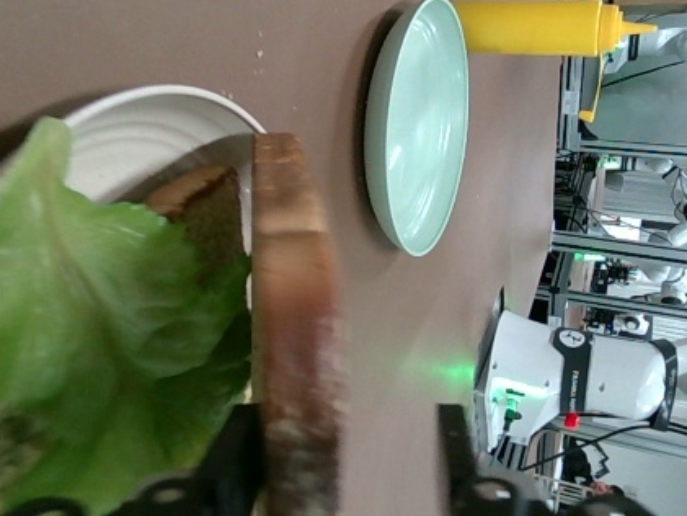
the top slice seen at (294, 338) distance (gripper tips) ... 38 millimeters
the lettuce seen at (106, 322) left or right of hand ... left
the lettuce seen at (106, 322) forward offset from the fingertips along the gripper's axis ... 23 millimeters
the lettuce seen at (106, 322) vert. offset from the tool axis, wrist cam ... up by 24 millimeters
